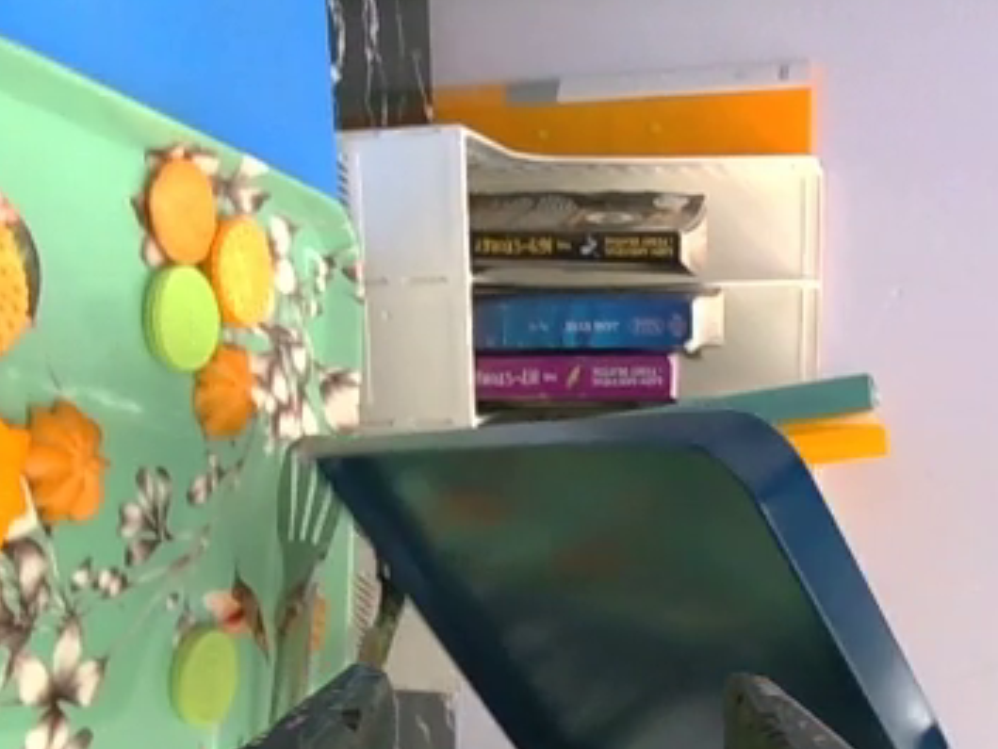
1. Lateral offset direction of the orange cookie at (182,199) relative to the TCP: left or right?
left
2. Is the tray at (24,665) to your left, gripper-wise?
Yes.
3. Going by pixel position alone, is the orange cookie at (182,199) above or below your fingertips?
Above.
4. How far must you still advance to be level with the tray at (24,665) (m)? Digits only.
0.134
